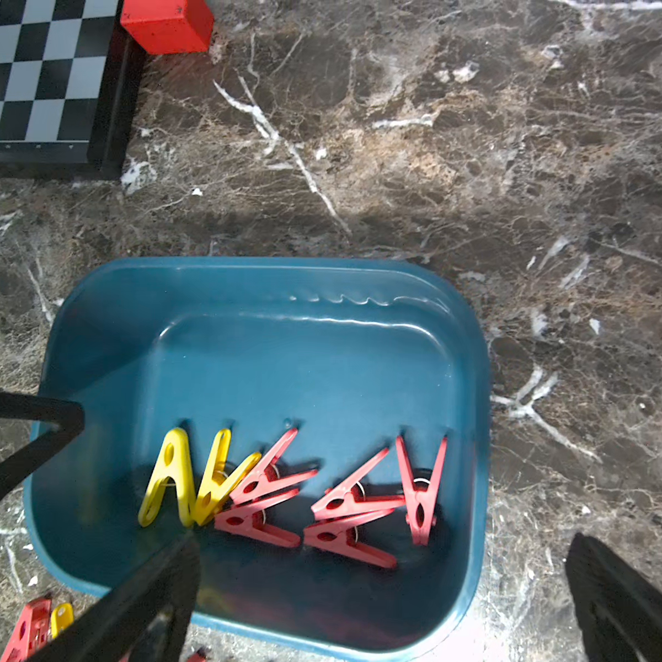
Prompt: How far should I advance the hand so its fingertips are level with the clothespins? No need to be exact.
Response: 10 centimeters.

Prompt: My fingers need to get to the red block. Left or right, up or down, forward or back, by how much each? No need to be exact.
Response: Left by 16 centimeters / up by 16 centimeters / forward by 28 centimeters.

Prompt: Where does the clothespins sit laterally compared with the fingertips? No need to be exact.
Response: Left by 9 centimeters.

